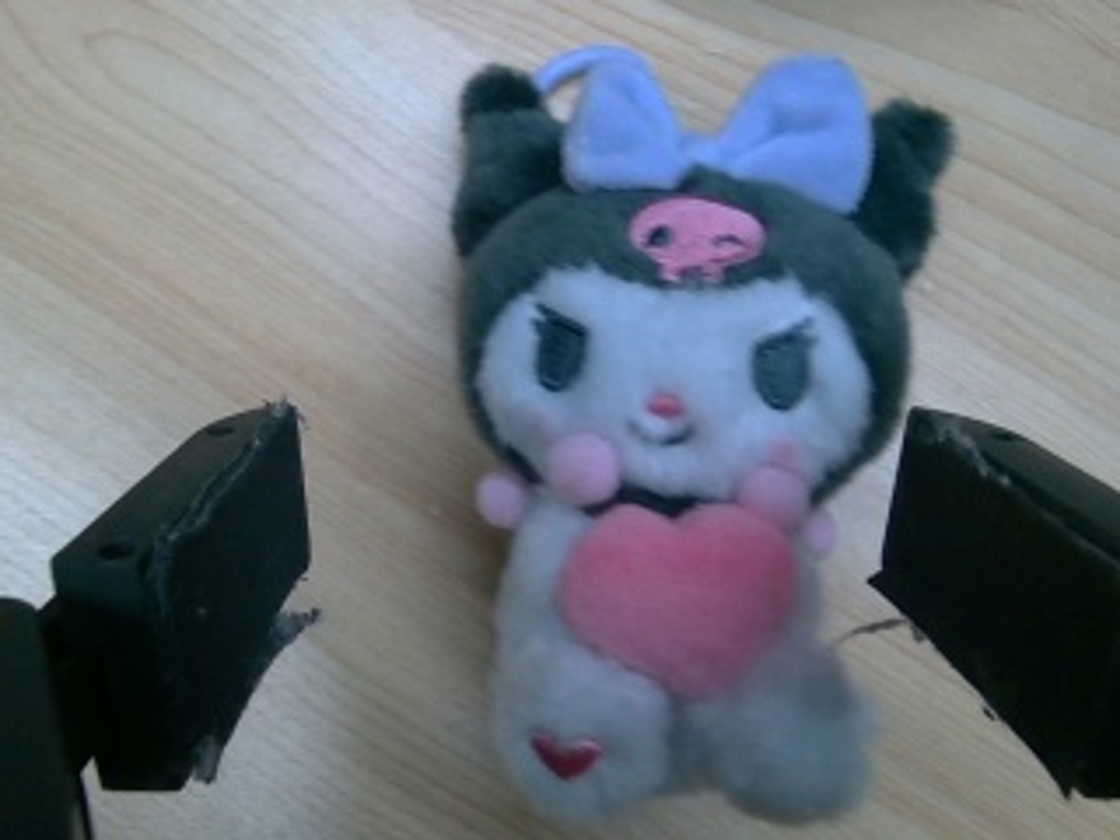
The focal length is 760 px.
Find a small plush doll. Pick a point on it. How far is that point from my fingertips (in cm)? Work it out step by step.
Where the fingertips would meet: pixel (590, 464), depth ≈ 11.2 cm
Small plush doll: pixel (694, 260), depth ≈ 10.9 cm
Forward = object depth - fingertip depth = 10.9 - 11.2 = -0.3 cm
Right of the fingertips ≈ 1.5 cm
Down from the fingertips ≈ -2.9 cm
Total distance = sqrt(forward^2 + right^2 + down^2) = sqrt((-0.3)^2 + 1.5^2 + (-2.9)^2) = 3.3 cm
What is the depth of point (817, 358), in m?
0.105
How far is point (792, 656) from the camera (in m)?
0.098
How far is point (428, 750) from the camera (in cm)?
13.8
